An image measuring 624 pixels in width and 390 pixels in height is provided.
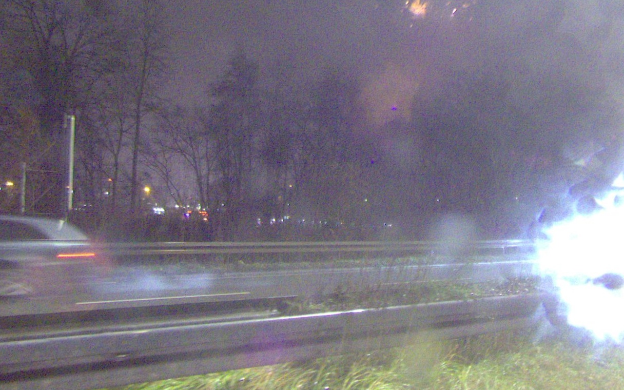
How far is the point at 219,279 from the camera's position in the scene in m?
11.3

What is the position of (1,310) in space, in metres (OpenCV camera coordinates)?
(-5.23, 1.89, 8.90)

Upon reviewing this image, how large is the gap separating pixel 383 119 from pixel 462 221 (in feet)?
87.5

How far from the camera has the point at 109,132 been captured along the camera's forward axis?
1458 inches

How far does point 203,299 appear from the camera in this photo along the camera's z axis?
28.1 ft

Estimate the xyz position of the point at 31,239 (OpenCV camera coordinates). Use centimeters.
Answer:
(-486, 76, 915)

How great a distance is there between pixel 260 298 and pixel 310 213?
13.2 meters

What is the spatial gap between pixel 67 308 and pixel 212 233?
8.08 m

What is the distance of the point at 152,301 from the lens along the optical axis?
320 inches

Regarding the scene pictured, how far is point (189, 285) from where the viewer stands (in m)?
10.5

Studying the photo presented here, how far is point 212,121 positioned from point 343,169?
23.2m

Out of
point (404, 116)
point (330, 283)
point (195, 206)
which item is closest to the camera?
point (330, 283)

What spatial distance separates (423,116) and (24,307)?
164 ft

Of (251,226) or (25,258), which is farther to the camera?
(251,226)

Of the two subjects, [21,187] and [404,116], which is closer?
[21,187]

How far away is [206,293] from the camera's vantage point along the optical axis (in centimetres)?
931

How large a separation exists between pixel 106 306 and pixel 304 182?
1407 centimetres

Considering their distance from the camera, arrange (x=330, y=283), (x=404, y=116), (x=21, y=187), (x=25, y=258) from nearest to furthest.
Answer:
(x=330, y=283)
(x=25, y=258)
(x=21, y=187)
(x=404, y=116)

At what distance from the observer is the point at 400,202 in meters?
23.7

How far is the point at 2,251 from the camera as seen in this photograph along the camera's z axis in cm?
896

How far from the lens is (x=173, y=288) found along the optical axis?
398 inches

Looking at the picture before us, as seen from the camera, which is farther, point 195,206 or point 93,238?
point 195,206

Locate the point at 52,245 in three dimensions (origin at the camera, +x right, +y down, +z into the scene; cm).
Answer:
(-456, 86, 925)
